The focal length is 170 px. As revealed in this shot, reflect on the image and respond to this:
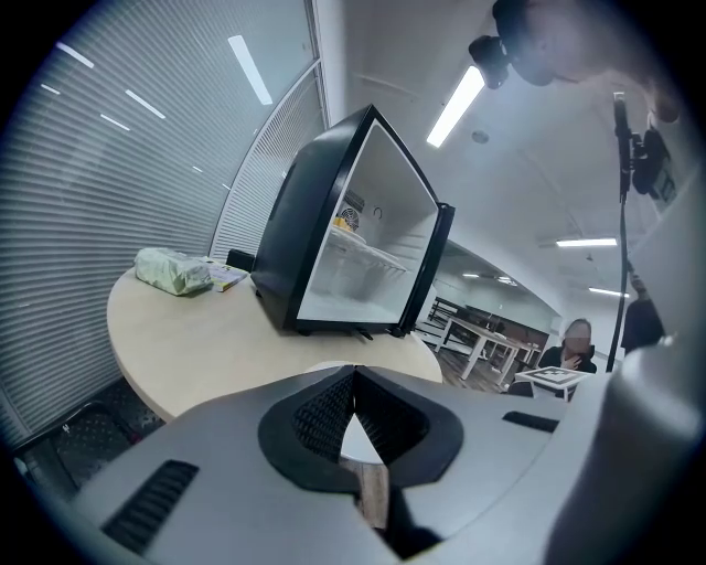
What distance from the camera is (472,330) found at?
216.8cm

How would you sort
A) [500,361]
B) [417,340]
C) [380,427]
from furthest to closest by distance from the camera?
[500,361], [417,340], [380,427]

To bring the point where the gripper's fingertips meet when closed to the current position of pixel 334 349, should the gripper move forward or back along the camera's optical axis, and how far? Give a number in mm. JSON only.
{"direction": "forward", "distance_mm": 209}

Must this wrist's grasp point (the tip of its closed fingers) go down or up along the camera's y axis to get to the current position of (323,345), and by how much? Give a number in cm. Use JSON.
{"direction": "down", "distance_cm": 6.4}

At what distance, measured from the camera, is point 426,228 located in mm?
518

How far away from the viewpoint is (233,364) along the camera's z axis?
17.0 centimetres

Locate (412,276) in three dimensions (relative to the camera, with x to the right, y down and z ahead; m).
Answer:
(0.200, -0.033, 0.530)

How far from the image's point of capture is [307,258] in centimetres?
25.9

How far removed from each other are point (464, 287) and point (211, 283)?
5247mm

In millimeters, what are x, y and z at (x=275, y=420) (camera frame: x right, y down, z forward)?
(-30, 52, 51)

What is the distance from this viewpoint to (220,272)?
1.475 feet

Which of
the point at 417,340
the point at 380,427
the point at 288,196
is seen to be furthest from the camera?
the point at 417,340

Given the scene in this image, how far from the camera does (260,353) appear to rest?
21.6 cm

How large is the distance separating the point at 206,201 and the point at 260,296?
2.237ft

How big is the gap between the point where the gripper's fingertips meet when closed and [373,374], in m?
0.017

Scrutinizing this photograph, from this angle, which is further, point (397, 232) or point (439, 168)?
point (439, 168)

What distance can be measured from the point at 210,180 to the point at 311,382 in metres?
1.007

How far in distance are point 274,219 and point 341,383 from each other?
0.471 meters

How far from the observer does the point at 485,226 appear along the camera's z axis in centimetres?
268.2

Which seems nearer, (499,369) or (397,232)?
(397,232)

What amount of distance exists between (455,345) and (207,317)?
13.624ft

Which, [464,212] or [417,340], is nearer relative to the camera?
[417,340]

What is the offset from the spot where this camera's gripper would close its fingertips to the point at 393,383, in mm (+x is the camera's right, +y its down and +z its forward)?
(15, -1, -29)

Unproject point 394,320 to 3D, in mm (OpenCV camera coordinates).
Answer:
(141, 112, 532)

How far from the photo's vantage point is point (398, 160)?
33.6 cm

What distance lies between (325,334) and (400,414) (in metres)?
0.316

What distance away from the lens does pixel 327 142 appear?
0.997 feet
